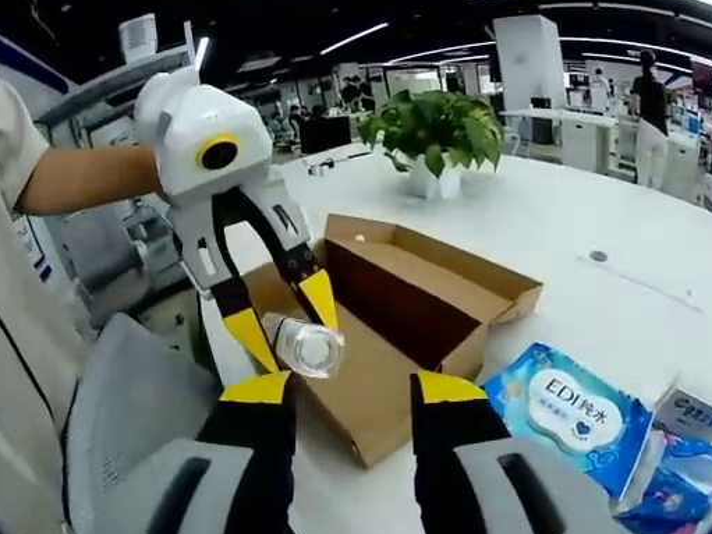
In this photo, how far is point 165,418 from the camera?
0.225 metres

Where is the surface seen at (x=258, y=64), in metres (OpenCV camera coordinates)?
(-1.966, -4.020, 4.643)

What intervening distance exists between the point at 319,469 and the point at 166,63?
2.558 meters

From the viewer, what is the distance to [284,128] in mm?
5599

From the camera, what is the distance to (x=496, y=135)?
0.633 m

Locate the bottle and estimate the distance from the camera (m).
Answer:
(304, 345), 0.150 m

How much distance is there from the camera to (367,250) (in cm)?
46.2

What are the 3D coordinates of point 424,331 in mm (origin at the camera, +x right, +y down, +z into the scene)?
(77, 73, 321)

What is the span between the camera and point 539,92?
3730 mm

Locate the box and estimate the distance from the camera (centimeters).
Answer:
(407, 306), 33.5 centimeters

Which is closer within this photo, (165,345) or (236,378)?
(165,345)

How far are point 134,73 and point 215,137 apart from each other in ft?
7.886

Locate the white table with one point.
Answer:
(630, 230)

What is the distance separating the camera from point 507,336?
13.05 inches

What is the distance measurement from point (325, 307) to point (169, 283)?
2.461 m

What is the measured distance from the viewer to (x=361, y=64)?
199.23 inches

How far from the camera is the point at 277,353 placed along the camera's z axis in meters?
0.169

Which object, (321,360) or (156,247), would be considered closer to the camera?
(321,360)

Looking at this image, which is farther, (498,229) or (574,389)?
(498,229)

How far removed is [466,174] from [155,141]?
928 millimetres
